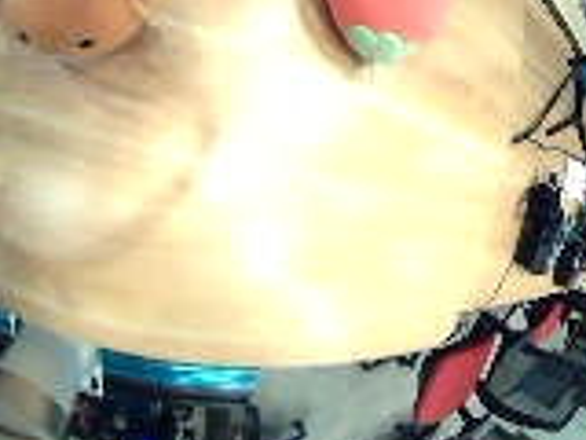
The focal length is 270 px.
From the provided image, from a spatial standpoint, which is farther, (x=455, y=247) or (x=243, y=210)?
(x=455, y=247)

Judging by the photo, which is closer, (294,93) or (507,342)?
(294,93)

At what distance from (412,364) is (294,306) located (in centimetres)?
168.3

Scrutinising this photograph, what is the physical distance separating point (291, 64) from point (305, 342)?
30.7 centimetres

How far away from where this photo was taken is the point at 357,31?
0.186 m

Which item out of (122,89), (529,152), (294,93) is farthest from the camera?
(529,152)

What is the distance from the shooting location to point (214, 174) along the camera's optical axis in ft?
0.779

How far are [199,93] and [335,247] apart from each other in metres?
0.203

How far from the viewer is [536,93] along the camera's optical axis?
0.418 m

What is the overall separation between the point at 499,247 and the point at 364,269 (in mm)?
387

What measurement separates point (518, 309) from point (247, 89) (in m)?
2.784

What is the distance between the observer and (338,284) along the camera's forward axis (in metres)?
0.318

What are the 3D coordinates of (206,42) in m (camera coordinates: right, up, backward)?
(-0.077, 0.145, -0.196)

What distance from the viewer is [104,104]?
0.190m

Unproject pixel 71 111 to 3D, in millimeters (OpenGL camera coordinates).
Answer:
(-189, 75, -183)

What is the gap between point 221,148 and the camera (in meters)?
0.232

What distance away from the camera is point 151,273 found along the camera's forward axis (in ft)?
0.820

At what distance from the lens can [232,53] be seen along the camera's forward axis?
0.205 metres

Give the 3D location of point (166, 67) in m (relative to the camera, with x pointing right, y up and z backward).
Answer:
(-0.109, 0.119, -0.195)

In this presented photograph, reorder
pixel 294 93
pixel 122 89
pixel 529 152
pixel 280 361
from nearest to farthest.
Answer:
pixel 122 89 → pixel 294 93 → pixel 280 361 → pixel 529 152

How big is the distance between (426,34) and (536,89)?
487mm

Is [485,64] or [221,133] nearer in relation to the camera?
[221,133]

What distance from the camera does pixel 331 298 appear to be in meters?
0.321
